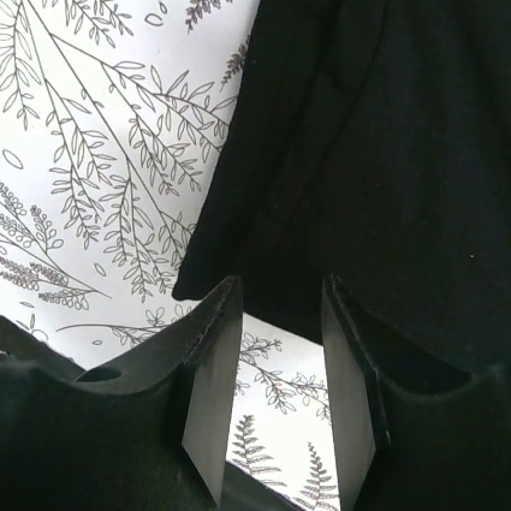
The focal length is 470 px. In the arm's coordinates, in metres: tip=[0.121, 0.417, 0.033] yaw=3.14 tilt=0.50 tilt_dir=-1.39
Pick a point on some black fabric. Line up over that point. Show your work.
Black fabric: pixel (449, 143)
Going straight down, the gripper lands at: (284, 273)
Gap right in the picture ≈ 0.048 m
Gap up in the picture ≈ 0.045 m
Picture right, in the arm's axes = (cos(yaw), sin(yaw)) = (cos(3.14), sin(3.14)) = (-1.000, 0.002)
Picture up, in the arm's axes = (-sin(yaw), cos(yaw)) = (-0.002, -1.000)
Move = gap right × picture right + gap up × picture up = 0.048 × (-1.000, 0.002) + 0.045 × (-0.002, -1.000) = (-0.048, -0.045) m
Goal = tip + move = (0.121, 0.417) + (-0.048, -0.045) = (0.073, 0.372) m
Distance to move = √((-0.048)² + (-0.045)²) = 0.066 m
Lined up to begin with (within 0.02 m)? 0.066 ≥ 0.02, so no
